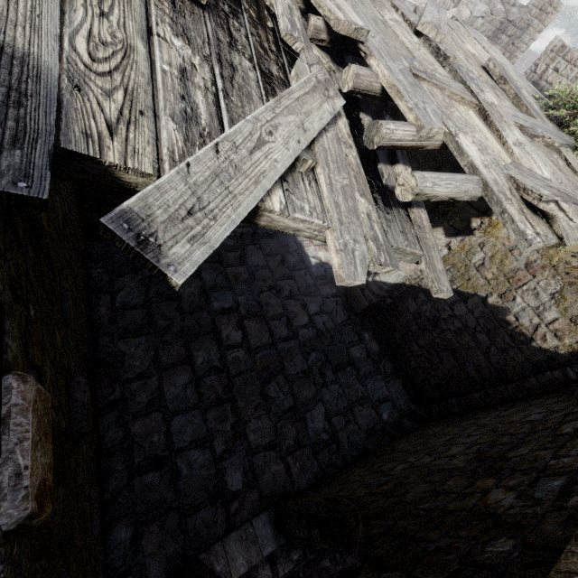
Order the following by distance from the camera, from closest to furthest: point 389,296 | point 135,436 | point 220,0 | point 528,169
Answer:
point 220,0 < point 528,169 < point 135,436 < point 389,296

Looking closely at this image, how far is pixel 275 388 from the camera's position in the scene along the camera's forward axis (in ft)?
26.8

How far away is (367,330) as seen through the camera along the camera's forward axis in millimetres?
10688

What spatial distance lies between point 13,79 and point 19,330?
1.38 metres

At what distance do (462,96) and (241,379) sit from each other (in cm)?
773

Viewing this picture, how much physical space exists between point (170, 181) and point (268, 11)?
4094 mm

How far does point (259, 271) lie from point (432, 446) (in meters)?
7.08

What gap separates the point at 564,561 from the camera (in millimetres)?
1765

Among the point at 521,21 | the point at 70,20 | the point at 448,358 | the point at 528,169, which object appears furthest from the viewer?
the point at 521,21

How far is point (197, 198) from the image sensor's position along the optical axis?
203cm

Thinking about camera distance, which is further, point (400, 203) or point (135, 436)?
point (135, 436)

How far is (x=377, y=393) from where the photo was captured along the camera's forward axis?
933 cm

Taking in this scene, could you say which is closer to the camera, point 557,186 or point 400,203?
point 557,186

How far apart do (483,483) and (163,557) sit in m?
5.77

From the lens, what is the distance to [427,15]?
587cm

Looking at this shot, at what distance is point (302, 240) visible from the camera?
477 inches

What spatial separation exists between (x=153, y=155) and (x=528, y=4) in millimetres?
26209

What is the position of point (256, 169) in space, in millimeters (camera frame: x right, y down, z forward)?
(-277, -1034, 2496)

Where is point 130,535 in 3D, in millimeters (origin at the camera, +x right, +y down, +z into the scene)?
(-2989, 4640, 5449)

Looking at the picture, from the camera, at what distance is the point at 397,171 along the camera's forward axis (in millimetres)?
5238

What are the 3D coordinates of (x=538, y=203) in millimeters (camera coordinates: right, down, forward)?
(3122, -1067, 3613)

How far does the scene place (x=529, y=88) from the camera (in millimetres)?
6758
